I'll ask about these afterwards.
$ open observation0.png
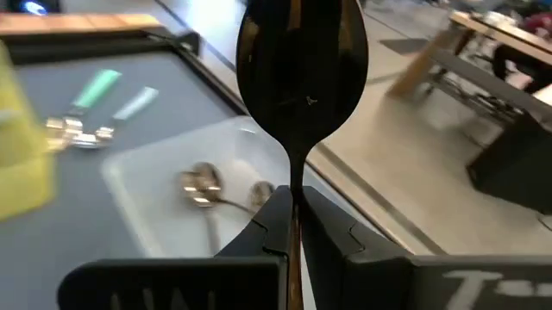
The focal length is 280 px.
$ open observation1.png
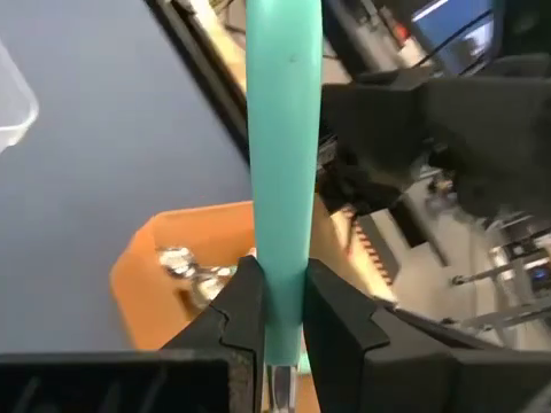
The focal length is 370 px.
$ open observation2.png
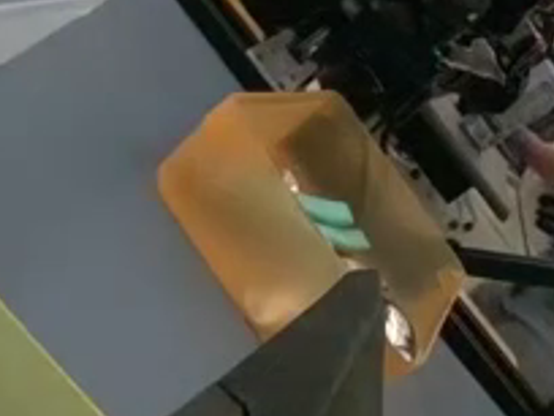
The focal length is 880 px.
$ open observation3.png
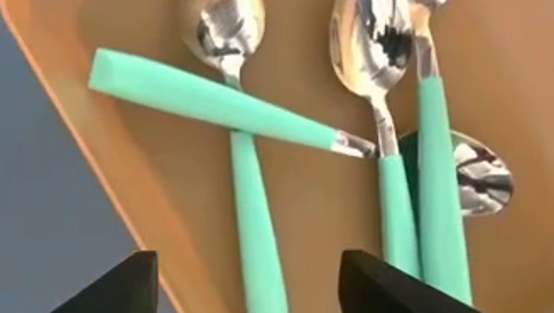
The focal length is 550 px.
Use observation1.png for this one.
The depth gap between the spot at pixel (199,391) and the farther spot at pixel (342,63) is 76 centimeters.
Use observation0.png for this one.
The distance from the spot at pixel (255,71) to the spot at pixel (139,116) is 38 centimeters.
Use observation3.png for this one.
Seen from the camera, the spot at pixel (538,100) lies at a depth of 27 centimeters.
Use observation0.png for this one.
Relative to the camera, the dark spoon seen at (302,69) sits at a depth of 9 centimeters.
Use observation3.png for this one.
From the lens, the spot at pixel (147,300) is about 9 centimeters away.
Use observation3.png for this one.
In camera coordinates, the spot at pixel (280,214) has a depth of 27 centimeters.
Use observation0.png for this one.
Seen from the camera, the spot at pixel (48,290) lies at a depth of 23 centimeters.
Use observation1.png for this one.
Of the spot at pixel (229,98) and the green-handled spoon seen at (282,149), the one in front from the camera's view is the green-handled spoon seen at (282,149).
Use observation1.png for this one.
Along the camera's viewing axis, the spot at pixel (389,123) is 16 centimeters out.
